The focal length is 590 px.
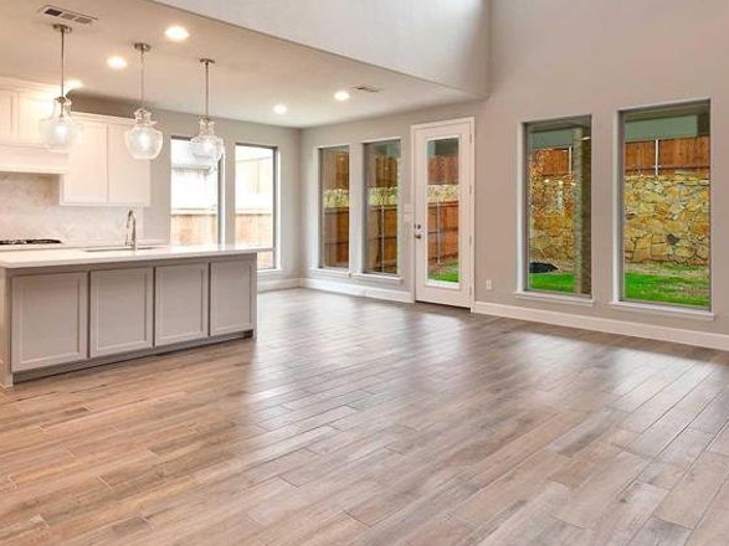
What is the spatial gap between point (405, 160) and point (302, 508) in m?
6.55

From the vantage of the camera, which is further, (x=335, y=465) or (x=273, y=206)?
(x=273, y=206)

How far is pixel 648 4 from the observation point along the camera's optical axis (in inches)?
228

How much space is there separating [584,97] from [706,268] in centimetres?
213

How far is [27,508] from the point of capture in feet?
7.83

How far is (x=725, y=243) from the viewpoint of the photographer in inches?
210

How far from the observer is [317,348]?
5358 mm

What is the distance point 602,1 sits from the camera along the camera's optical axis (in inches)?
240

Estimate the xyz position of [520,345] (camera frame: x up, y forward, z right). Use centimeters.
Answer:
(-67, 544, 144)

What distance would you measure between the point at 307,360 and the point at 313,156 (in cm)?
550

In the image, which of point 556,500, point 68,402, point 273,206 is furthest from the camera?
point 273,206

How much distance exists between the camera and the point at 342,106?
7.80m

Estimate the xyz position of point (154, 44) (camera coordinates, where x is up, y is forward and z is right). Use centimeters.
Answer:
(190, 504, -174)

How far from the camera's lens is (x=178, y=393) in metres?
3.94

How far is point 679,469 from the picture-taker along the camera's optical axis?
2700 millimetres

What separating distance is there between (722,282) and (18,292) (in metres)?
5.79

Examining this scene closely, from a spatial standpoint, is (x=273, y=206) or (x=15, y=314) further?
(x=273, y=206)

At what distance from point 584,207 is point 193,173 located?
5.33 m

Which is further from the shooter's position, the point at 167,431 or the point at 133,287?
the point at 133,287

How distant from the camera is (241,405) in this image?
3.70 meters

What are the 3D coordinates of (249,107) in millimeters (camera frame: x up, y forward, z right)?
(2175, 7911, -1514)

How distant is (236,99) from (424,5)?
2.57 meters

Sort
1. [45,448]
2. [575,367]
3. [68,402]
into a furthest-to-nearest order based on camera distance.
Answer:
1. [575,367]
2. [68,402]
3. [45,448]
